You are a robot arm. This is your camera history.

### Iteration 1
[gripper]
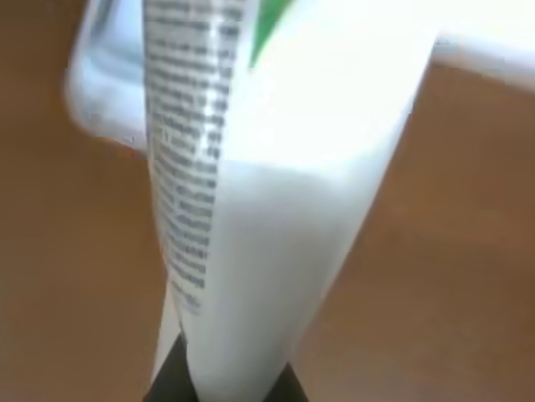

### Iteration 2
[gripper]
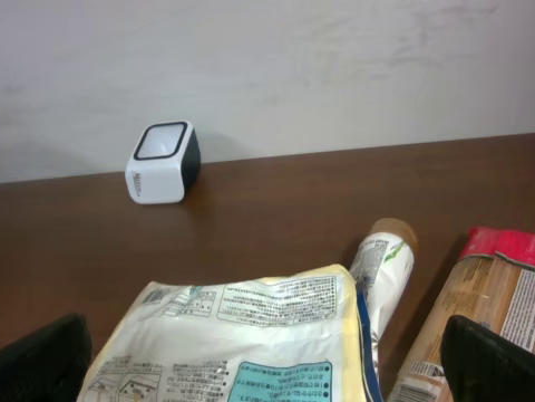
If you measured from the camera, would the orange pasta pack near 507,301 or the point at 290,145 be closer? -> The orange pasta pack near 507,301, I think.
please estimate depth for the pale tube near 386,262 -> About 28.9cm.
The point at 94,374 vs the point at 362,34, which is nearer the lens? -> the point at 94,374
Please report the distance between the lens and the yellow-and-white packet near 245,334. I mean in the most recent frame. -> About 24.6cm.
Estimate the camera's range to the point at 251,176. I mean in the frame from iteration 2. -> It's about 59.0cm away.
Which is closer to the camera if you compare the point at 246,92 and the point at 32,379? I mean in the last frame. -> The point at 32,379, by the look of it.
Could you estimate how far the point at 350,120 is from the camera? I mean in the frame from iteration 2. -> Around 60.3cm.
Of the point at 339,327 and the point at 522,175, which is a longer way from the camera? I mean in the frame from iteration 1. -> I'd go with the point at 522,175.
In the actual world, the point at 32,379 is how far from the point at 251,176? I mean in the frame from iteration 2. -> Roughly 52.3cm in a straight line.
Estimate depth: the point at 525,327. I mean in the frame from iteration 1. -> It's roughly 37.6cm from the lens.
